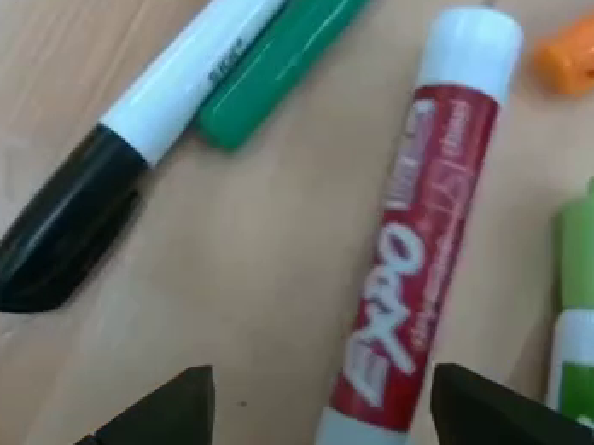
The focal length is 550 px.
From the camera, how far is the red marker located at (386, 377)? Roughly is fine. Spell it out.
Answer:
ten centimetres
In the image from the wrist camera, what shift lines the gripper up on the red marker? Roughly is fine. Spell it out.
Answer:
one centimetre to the right, then one centimetre up
